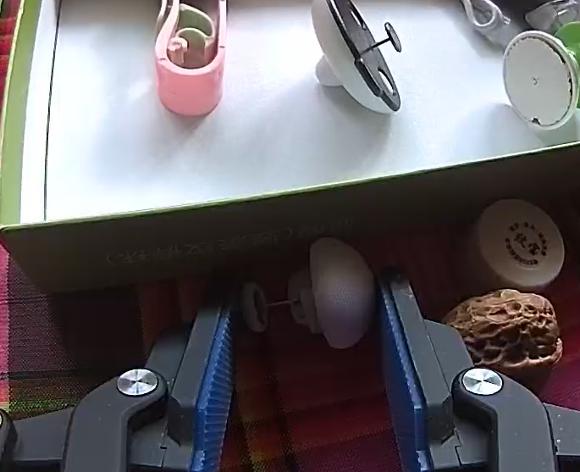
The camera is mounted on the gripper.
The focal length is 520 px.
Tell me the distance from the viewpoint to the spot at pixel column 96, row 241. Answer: 10.5 cm
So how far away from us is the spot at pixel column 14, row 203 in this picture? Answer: 10.7 cm
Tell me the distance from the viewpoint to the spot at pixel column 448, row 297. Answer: 13.7 cm
